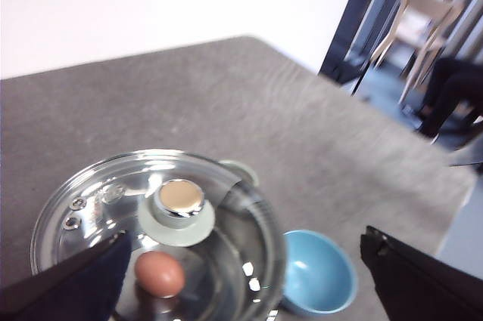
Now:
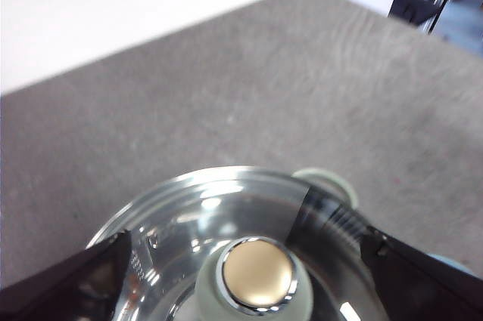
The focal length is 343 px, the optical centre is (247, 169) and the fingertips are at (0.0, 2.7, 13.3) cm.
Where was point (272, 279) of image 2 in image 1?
[188, 202]
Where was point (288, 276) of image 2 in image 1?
[198, 203]
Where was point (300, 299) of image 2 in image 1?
[205, 220]
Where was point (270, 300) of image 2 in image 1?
[186, 211]
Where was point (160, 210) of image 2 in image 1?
[115, 174]
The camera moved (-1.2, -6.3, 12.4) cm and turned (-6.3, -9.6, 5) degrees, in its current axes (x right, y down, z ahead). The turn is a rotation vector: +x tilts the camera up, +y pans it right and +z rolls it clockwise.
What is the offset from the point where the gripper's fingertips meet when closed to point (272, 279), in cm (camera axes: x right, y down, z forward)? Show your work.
In image 1: (188, 202)
Lens distortion: small
With the camera's turn undone = (188, 202) rotated by (6.3, 9.6, -5) degrees = (248, 166)
Parallax in y = 166 - 279 = -113 px
Pixels from centre = 166 - 169 = -3 px
Depth = (focal length · move down - pixels from centre · move ahead) / parallax = (343 · (-6.3) - (-3) · 12.4) / (-113) = (-2160.9 - (-37.2)) / (-113) = -2123.7 / (-113) = 18.8 cm
Right of the camera = (x - centre x) · depth / focal length = (272 - 247) · 18.8 / 343 = 1.4 cm
Down from the camera = (y - centre y) · depth / focal length = (279 - 169) · 18.8 / 343 = 6.0 cm
From the fingertips = (right, down, depth) - fingertips = (1.4, 6.0, 18.8) - (0.0, 2.7, 13.3) = (1.4, 3.3, 5.5) cm
Between the fingers? no
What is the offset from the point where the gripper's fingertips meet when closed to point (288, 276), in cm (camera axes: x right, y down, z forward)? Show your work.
In image 1: (198, 203)
Lens distortion: small
With the camera's turn undone = (198, 203) rotated by (6.3, 9.6, -5) degrees = (257, 167)
Parallax in y = 167 - 276 = -109 px
Pixels from centre = 167 - 169 = -2 px
Depth = (focal length · move down - pixels from centre · move ahead) / parallax = (343 · (-6.3) - (-2) · 12.4) / (-109) = (-2160.9 - (-24.8)) / (-109) = -2136.1 / (-109) = 19.6 cm
Right of the camera = (x - centre x) · depth / focal length = (288 - 247) · 19.6 / 343 = 2.3 cm
Down from the camera = (y - centre y) · depth / focal length = (276 - 169) · 19.6 / 343 = 6.1 cm
From the fingertips = (right, down, depth) - fingertips = (2.3, 6.1, 19.6) - (0.0, 2.7, 13.3) = (2.3, 3.4, 6.3) cm
Between the fingers? no
